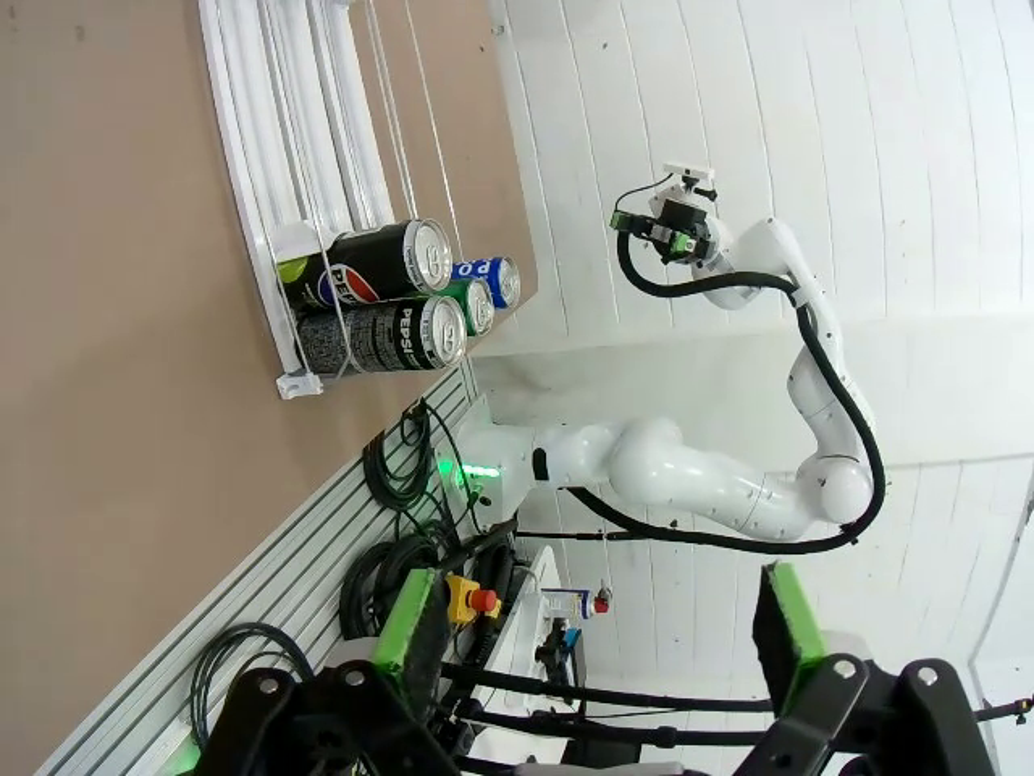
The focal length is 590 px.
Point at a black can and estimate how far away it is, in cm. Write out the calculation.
Location: (404, 335)
Edge pixels: (380, 305), (385, 371)
Apparent size = sqrt((385 - 380)^2 + (371 - 305)^2) = 66 px
True size: about 5.1 cm
Distance from the camera = focal length * true size / apparent size = 590 * 5.1 / 66 = 45.6 cm
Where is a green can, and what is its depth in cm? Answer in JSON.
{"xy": [472, 295], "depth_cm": 48.9}
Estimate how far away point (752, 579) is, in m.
2.18
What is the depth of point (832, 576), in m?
2.10
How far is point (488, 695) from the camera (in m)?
0.94
